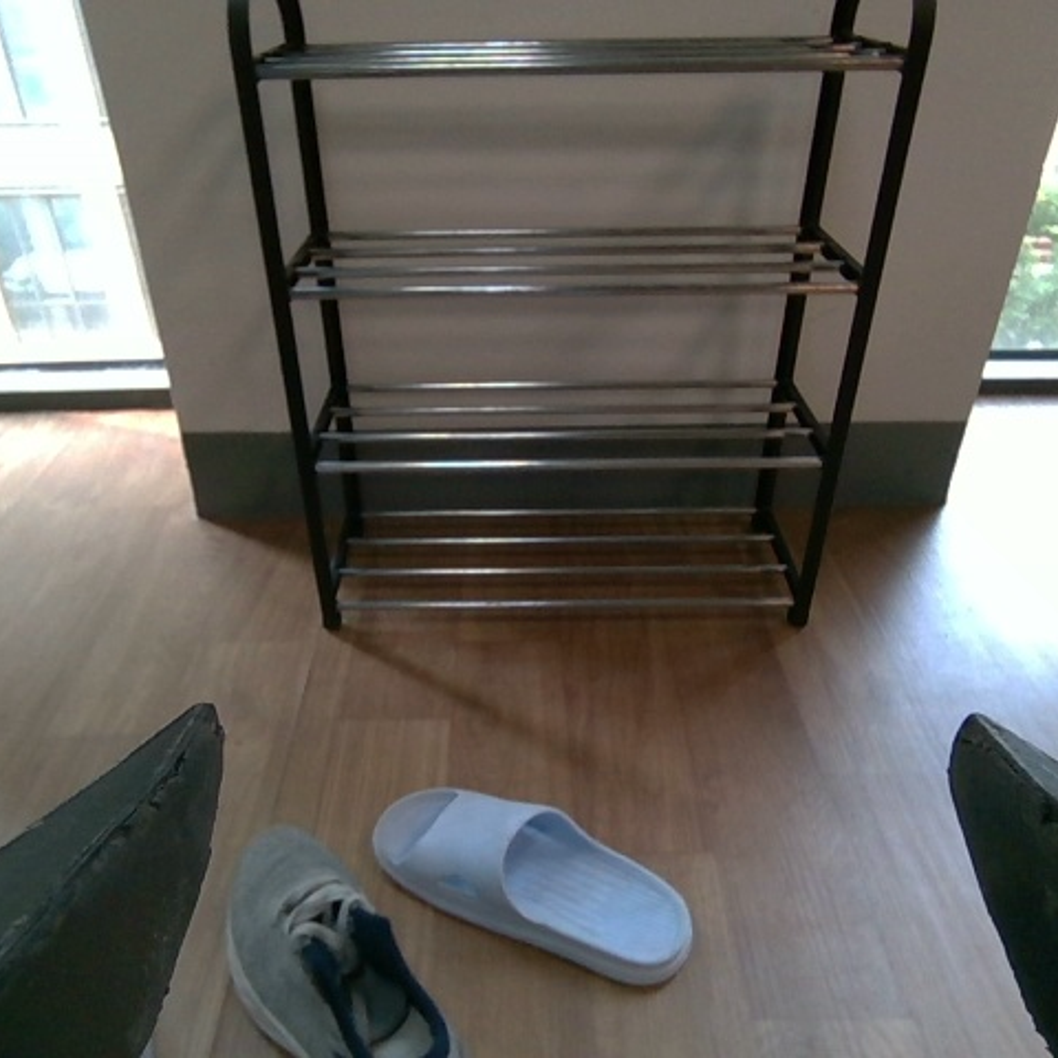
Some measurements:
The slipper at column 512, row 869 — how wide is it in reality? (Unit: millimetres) Approximately 93 mm.
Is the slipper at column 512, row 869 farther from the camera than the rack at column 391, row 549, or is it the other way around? I think the rack.
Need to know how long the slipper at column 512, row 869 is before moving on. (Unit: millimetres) 242 mm end to end.
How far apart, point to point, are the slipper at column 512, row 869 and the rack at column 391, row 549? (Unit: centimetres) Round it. Roughly 49 cm.
